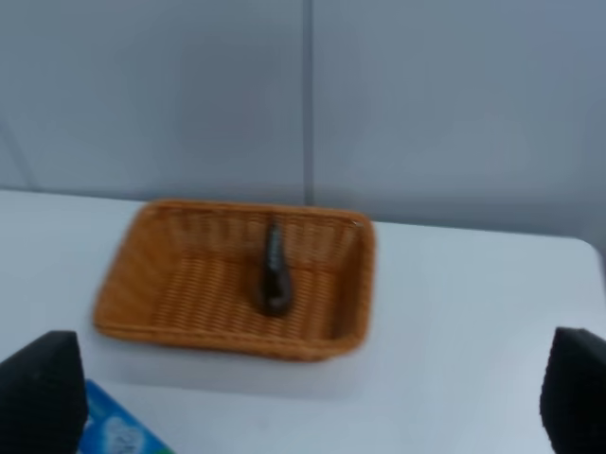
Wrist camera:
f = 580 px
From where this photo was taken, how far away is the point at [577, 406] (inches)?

4.3 inches

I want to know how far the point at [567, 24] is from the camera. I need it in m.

0.562 meters

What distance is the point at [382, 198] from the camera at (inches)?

31.2 inches

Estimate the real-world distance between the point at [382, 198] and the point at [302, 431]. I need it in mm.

333 millimeters

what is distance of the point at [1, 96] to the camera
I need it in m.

0.714 meters

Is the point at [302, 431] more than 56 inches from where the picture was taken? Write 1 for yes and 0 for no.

0

